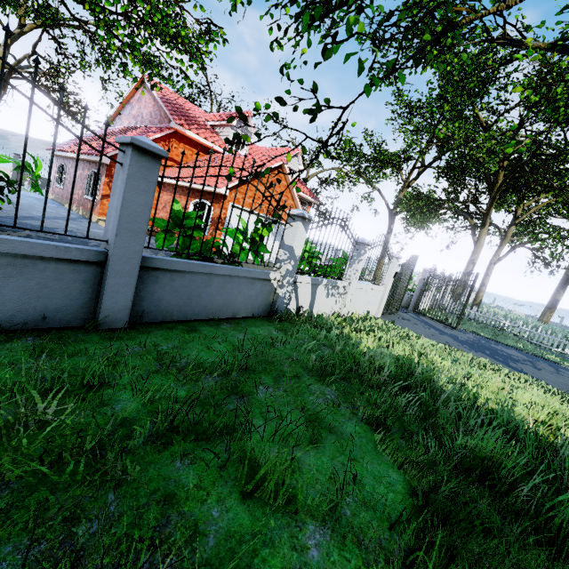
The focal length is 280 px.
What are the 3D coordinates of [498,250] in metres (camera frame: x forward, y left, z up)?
(24.03, -18.06, 2.89)

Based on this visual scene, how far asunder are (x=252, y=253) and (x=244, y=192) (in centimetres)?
894

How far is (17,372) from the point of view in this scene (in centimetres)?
235

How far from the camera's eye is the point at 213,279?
15.4 ft

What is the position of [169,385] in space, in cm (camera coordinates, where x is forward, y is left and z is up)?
(277, 112, -98)

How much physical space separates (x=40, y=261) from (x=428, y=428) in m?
4.51

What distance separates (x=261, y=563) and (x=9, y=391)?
2.06 m

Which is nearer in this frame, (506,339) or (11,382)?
(11,382)

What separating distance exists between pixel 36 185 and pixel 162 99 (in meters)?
12.5

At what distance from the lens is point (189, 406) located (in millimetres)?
2350

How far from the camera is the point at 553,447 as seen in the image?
3486 mm

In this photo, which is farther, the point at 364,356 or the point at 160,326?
the point at 364,356

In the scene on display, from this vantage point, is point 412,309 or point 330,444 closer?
point 330,444

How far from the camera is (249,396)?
117 inches

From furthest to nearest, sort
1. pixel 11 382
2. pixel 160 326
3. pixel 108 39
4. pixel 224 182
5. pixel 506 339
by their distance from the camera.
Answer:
pixel 506 339 > pixel 224 182 > pixel 108 39 > pixel 160 326 > pixel 11 382

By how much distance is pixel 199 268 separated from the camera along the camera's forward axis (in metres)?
4.39

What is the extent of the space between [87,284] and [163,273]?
91cm

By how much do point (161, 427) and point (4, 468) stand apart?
85 centimetres

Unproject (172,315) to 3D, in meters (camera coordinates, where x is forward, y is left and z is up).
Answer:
(4.31, 1.70, -0.46)

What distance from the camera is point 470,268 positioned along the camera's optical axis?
21125 mm

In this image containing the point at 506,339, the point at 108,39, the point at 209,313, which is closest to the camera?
the point at 209,313

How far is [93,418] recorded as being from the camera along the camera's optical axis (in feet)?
5.66

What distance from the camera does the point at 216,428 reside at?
2.37 m
